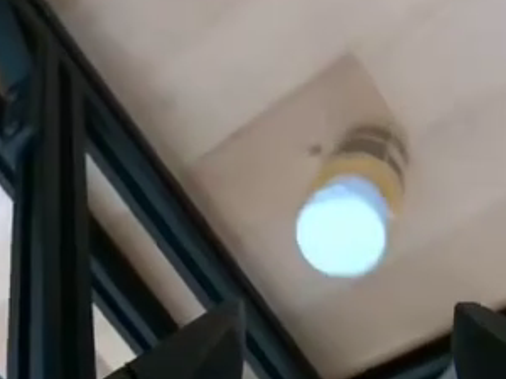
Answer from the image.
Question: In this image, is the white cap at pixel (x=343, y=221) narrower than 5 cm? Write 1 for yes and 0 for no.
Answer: 1

